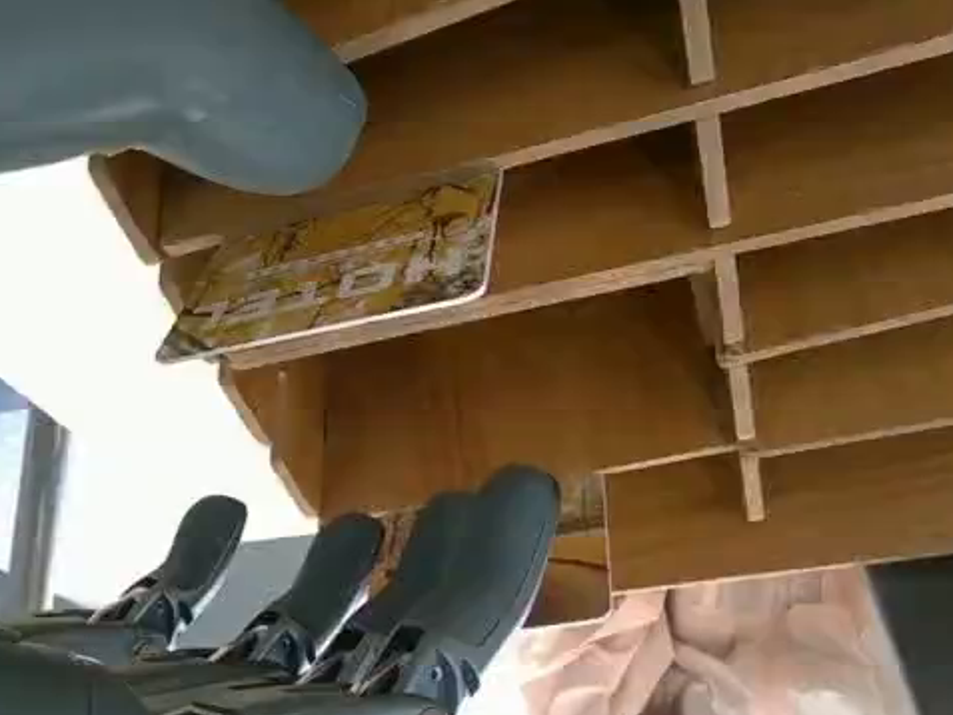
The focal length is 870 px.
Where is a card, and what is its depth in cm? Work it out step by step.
Pixel: (338, 266)
Edge pixels: (176, 319), (496, 226)
Span in pixels = √((496 - 176)² + (319 - 226)²) = 333 px
True span ≈ 5.6 cm
Depth = focal length × true span / span in pixels = 870 × 5.6 / 333 = 14.6 cm
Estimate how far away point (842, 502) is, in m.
0.199
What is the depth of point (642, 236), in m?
0.160
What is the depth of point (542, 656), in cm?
83.8
